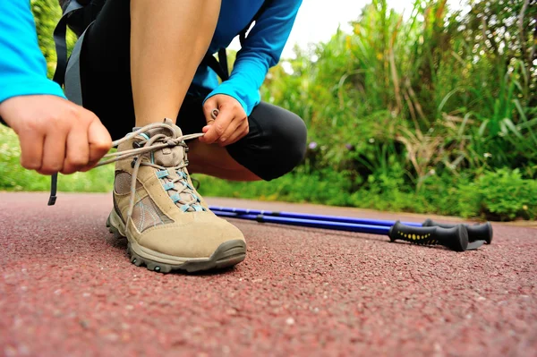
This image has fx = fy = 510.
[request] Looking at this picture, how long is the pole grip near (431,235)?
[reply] 5.7 inches
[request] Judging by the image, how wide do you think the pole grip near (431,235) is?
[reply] 1.3 inches
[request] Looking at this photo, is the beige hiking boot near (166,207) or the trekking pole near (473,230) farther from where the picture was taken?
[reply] the trekking pole
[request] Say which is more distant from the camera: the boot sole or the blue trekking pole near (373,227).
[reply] the blue trekking pole
